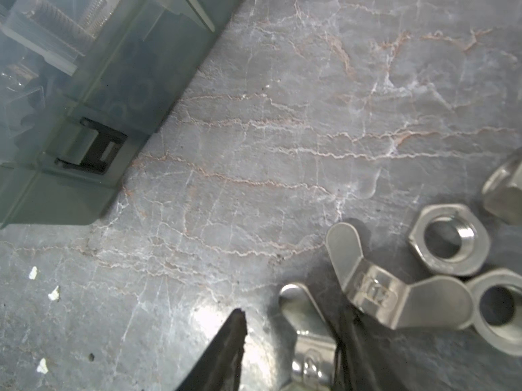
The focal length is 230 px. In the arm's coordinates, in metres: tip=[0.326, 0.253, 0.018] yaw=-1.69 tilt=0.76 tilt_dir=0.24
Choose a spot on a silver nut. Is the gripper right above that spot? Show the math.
Silver nut: at (463, 263)
Going straight down, the gripper lands at: (295, 317)
Error right in the picture ≈ 0.067 m
Error up in the picture ≈ 0.024 m
Picture right, in the arm's axes = (cos(yaw), sin(yaw)) = (cos(-1.69), sin(-1.69)) = (-0.119, -0.993)
Picture up, in the arm's axes = (-sin(yaw), cos(yaw)) = (0.993, -0.119)
Move = error right × picture right + error up × picture up = 0.067 × (-0.119, -0.993) + 0.024 × (0.993, -0.119) = (0.016, -0.069) m
New position = tip + move = (0.326, 0.253) + (0.016, -0.069) = (0.342, 0.184) m
Length of the move = √(0.016² + (-0.069)²) = 0.071 m
Lined up (within 0.02 m)? 0.071 ≥ 0.02, so no
